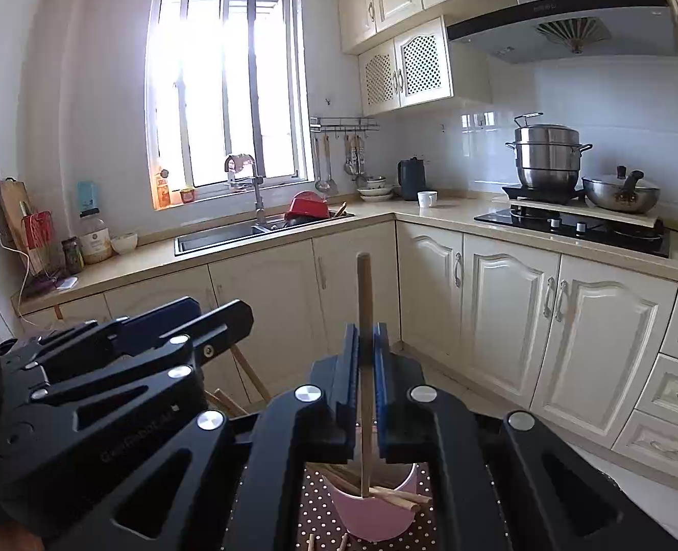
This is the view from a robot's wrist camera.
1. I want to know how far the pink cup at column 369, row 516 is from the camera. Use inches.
Close to 8.3 inches.
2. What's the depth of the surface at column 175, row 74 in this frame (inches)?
I'd estimate 52.3 inches.
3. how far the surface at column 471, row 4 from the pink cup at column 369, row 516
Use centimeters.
Roughly 166.3 centimeters.
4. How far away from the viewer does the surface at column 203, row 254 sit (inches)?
That's 42.8 inches.
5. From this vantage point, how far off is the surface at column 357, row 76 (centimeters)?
Around 177.8 centimeters.
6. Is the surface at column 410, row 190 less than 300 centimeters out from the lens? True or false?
True
